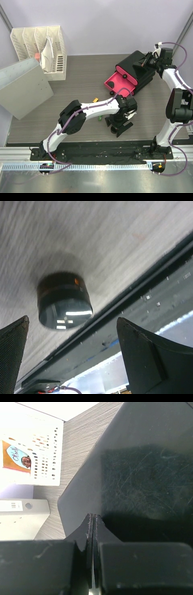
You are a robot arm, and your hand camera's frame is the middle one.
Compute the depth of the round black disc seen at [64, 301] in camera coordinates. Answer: Around 11.5 centimeters.
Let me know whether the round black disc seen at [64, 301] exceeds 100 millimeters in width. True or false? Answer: False.
